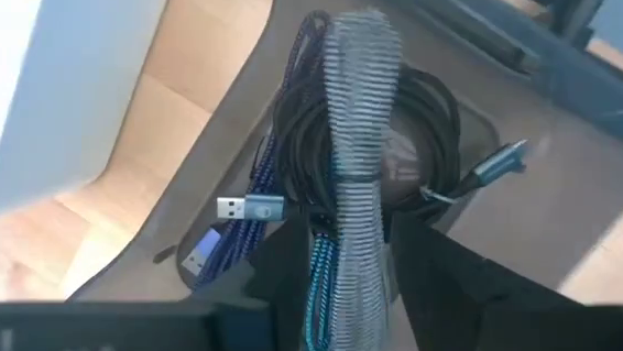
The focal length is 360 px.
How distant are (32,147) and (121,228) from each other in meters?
0.081

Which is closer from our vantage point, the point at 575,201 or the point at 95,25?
the point at 95,25

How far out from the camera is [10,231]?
0.218 m

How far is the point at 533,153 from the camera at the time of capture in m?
0.188

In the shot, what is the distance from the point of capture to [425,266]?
0.264ft

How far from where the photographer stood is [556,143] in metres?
0.186

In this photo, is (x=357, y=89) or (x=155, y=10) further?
(x=155, y=10)

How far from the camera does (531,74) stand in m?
0.177

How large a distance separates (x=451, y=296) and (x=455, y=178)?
0.119m

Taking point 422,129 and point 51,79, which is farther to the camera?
point 422,129

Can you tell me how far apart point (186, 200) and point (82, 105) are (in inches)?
2.86

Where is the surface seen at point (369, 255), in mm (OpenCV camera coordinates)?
(23, 31, 139)

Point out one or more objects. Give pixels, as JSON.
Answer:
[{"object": "blue USB cable", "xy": [247, 210]}, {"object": "black coiled cable", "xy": [443, 142]}]

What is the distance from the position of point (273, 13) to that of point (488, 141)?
0.442ft

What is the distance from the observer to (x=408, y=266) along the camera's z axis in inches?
3.55

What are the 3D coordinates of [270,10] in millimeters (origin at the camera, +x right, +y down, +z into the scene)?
(-22, -90, 194)

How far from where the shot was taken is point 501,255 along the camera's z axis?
0.633 ft

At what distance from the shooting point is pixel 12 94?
0.422 ft
